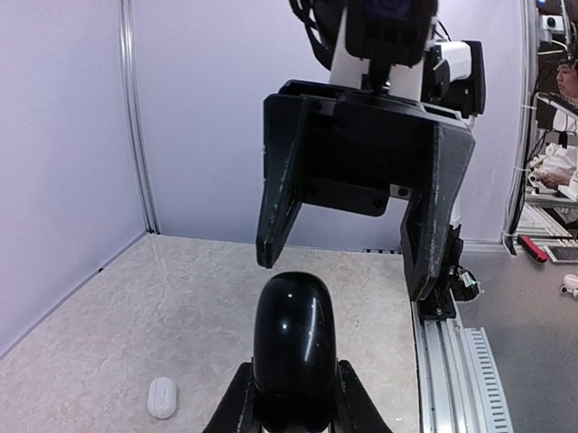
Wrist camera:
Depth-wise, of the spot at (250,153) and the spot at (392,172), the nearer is the spot at (392,172).
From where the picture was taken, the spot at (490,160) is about 65.7 cm away.
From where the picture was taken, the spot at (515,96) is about 58.3 cm away.
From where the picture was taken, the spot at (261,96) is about 72.8 cm away.
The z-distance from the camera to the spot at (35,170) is 51.9 cm.
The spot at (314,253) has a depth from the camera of 74.5 cm.
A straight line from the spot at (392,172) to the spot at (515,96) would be 68.5 cm long.
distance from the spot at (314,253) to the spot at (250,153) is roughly 29.4 cm
